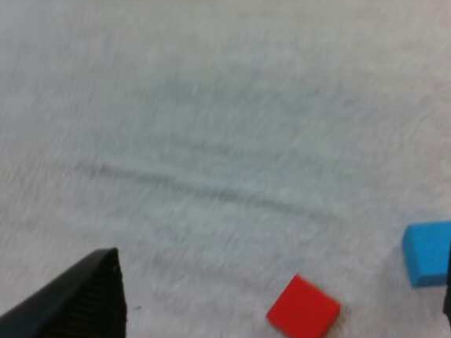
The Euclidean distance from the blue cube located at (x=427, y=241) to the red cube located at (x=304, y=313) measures 4.1 inches.
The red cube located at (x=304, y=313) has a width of 1.6 inches.
